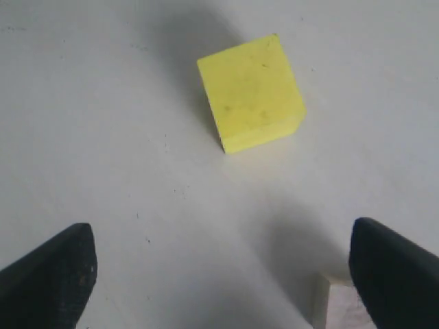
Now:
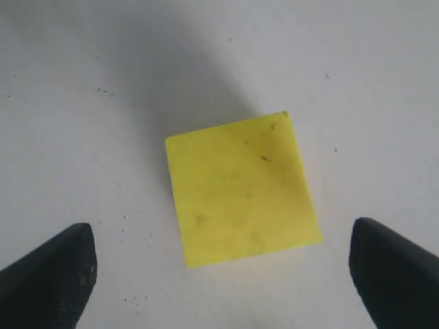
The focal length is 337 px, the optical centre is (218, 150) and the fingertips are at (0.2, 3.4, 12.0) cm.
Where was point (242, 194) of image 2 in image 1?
[252, 89]
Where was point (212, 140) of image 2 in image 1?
[228, 57]
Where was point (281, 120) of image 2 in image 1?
[273, 39]
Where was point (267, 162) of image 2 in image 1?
[266, 67]
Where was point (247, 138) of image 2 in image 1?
[252, 53]
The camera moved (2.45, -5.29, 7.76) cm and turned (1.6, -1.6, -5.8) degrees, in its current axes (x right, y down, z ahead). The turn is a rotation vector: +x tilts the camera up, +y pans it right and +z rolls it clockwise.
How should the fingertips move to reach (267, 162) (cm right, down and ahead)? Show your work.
Same point in image 1: (266, 67)
Lens distortion: small
With the camera's turn undone = (266, 67) rotated by (-1.6, 1.6, 5.8) degrees = (283, 82)
Parallax in y = 82 - 162 = -80 px
Pixels from centre = 82 - 150 = -68 px
Depth = (focal length * move down - pixels from centre * move ahead) / parallax = (337 * (-5.29) - (-68) * 7.76) / (-80) = (-1782.73 - (-527.68)) / (-80) = -1255.05 / (-80) = 15.7 cm
Right of the camera = (x - centre x) * depth / focal length = (267 - 218) * 15.7 / 337 = 2.3 cm
Down from the camera = (y - centre y) * depth / focal length = (162 - 150) * 15.7 / 337 = 0.6 cm
From the fingertips = (right, down, depth) - fingertips = (2.3, 0.6, 15.7) - (0.2, 3.4, 12.0) = (2.1, -2.8, 3.7) cm
Would the fingertips close on that exact spot? no
